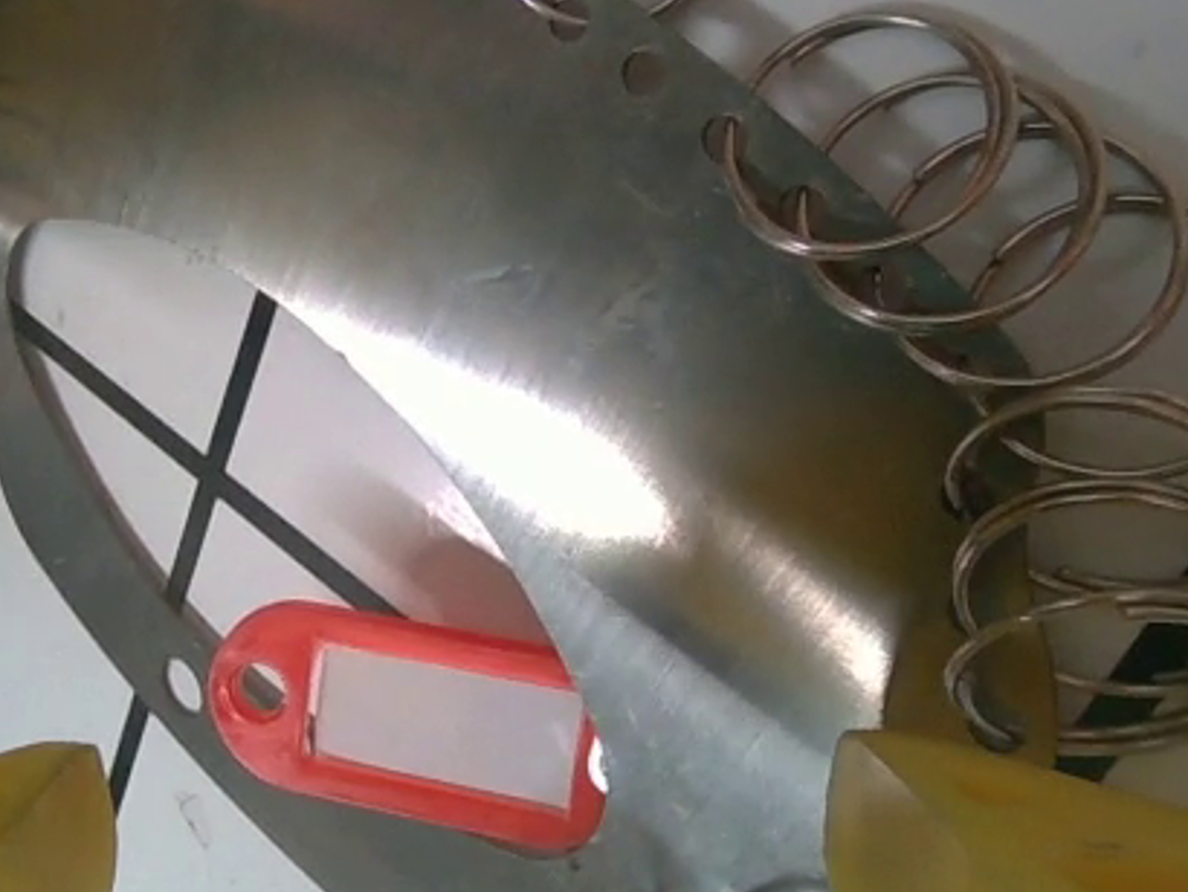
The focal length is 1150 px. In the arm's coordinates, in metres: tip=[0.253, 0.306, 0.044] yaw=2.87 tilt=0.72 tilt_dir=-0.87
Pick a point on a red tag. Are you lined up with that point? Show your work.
Red tag: at (401, 722)
Going straight down, the gripper lands at: (633, 689)
Offset right in the picture ≈ -0.028 m
Offset up in the picture ≈ -0.009 m
Picture right, in the arm's axes = (cos(yaw), sin(yaw)) = (cos(2.87), sin(2.87)) = (-0.963, 0.268)
Picture up, in the arm's axes = (-sin(yaw), cos(yaw)) = (-0.268, -0.963)
Move = offset right × picture right + offset up × picture up = -0.028 × (-0.963, 0.268) + (-0.009) × (-0.268, -0.963) = (0.029, 0.001) m
Target = tip + move = (0.253, 0.306) + (0.029, 0.001) = (0.282, 0.307) m
Distance to move = √(0.029² + 0.001²) = 0.029 m
Lined up (within 0.02 m)? 0.029 ≥ 0.02, so no
